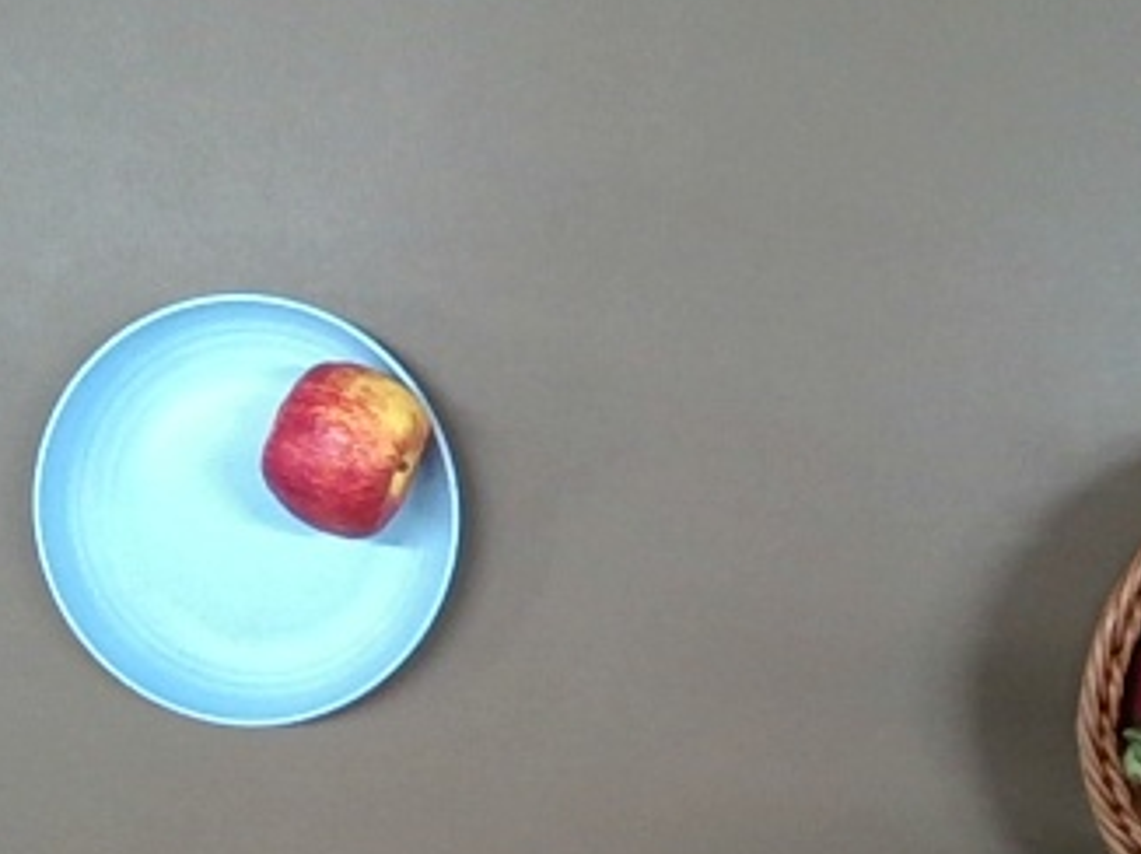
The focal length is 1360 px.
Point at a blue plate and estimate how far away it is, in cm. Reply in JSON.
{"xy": [246, 617], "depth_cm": 65.0}
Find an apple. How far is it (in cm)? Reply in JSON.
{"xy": [348, 439], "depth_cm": 56.5}
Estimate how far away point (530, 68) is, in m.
0.61
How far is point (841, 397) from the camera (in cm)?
62.8
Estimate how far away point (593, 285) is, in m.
0.62
